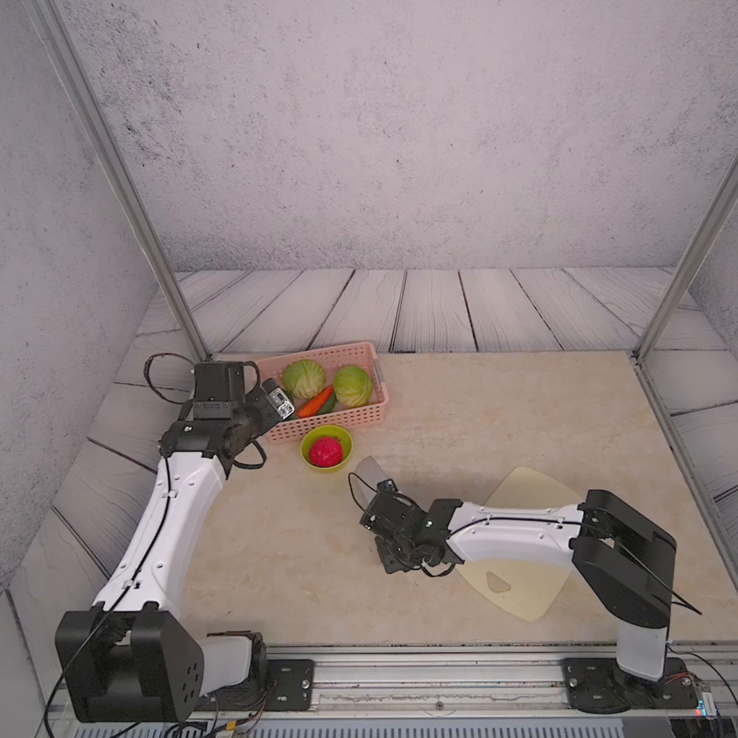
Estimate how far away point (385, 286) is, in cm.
111.2
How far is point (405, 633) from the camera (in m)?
0.804
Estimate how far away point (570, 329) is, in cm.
121.7
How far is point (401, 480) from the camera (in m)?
0.995
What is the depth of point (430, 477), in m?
1.011
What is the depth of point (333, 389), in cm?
109.8
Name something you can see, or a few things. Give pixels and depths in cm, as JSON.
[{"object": "red pomegranate", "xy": [326, 451], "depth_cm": 96.7}, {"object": "lime green bowl", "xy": [310, 436], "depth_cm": 101.6}]
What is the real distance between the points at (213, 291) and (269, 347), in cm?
21.2
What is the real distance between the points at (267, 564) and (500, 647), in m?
0.449
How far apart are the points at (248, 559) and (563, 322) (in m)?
0.921
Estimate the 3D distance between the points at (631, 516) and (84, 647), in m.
0.535
